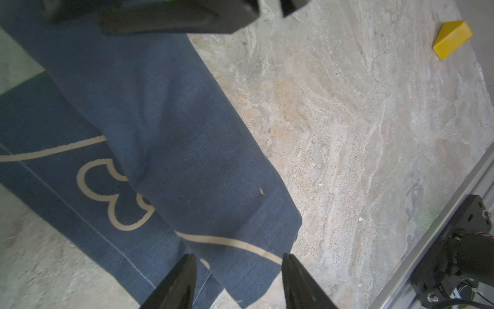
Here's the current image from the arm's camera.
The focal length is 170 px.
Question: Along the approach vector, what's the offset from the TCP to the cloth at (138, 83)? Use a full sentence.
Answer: Along the tool axis, the cloth at (138, 83) sits beyond the tool tip by 64 mm.

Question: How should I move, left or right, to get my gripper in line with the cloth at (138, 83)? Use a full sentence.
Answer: To line up with the cloth at (138, 83), the gripper must shift left.

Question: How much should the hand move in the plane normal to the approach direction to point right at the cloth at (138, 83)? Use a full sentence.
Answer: Aligning the claw with the cloth at (138, 83) in gripper coordinates takes 72 mm left and 77 mm up.

